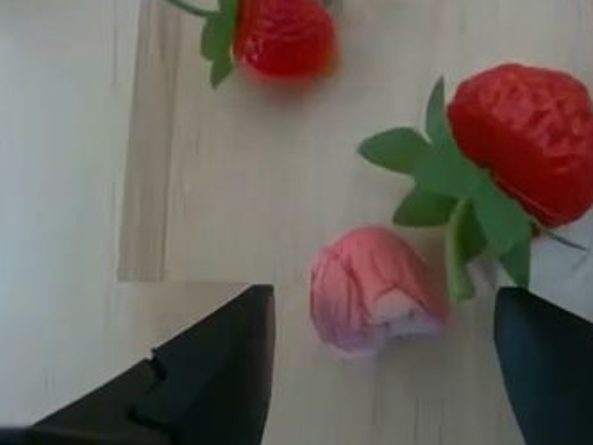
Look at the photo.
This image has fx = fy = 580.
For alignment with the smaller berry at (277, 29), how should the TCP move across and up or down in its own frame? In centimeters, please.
left by 2.2 / up by 4.9
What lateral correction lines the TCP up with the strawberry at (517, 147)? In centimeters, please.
right by 2.1
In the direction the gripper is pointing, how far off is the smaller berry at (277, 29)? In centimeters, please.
3.2
